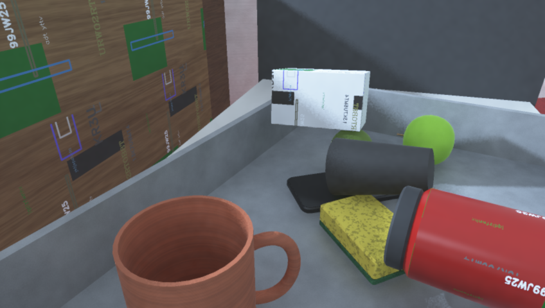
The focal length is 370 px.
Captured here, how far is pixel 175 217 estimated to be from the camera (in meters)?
0.283

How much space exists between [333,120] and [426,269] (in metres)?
0.241

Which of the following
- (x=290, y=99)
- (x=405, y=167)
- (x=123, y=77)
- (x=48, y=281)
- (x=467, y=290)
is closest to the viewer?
(x=467, y=290)

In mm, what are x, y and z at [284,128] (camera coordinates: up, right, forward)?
(42, 20, 601)

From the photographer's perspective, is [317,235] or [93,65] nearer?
[317,235]

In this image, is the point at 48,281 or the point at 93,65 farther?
the point at 93,65

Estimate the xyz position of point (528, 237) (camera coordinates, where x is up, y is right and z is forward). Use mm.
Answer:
(-55, 168, 240)

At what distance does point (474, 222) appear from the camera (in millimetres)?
254

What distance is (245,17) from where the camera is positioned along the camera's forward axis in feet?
8.156

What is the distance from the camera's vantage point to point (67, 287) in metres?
0.307

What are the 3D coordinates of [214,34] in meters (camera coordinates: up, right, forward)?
(0.603, -0.291, 1.848)

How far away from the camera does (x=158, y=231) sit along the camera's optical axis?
0.915 feet

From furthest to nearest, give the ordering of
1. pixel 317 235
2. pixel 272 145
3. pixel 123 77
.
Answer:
pixel 123 77
pixel 272 145
pixel 317 235

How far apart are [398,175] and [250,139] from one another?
0.222 m

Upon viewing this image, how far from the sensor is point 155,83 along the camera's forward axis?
0.768 metres

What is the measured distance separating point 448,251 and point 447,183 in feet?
0.818

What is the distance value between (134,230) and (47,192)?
378mm

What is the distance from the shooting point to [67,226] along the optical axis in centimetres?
29.4

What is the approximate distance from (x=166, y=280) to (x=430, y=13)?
72.8 cm

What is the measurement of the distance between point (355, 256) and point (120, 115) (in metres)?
0.521

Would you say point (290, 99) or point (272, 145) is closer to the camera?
point (290, 99)

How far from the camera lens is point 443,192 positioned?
285 millimetres

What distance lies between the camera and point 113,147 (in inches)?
26.51
